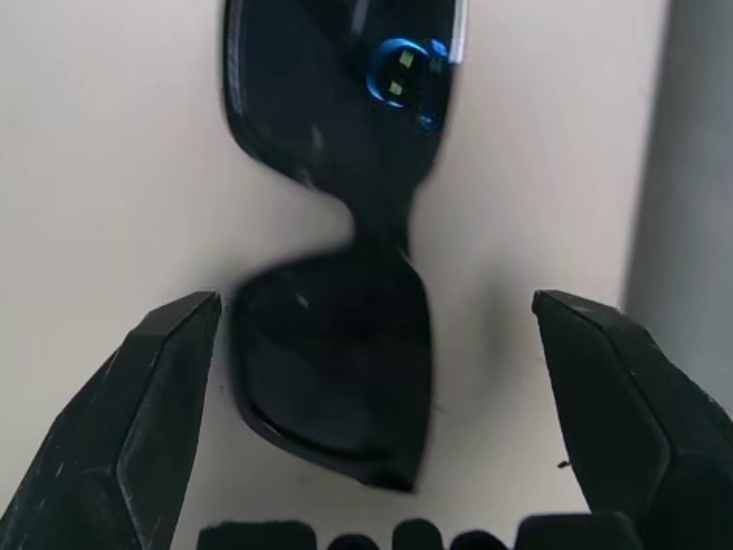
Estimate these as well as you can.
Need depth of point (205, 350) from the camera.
I'd say 11.5 cm.

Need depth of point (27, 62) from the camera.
I'd say 12.4 cm.

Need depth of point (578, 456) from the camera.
I'd say 10.7 cm.

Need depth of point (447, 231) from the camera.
I'd say 15.7 cm.

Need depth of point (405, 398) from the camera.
I'd say 16.5 cm.

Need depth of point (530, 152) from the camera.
I'd say 15.5 cm.

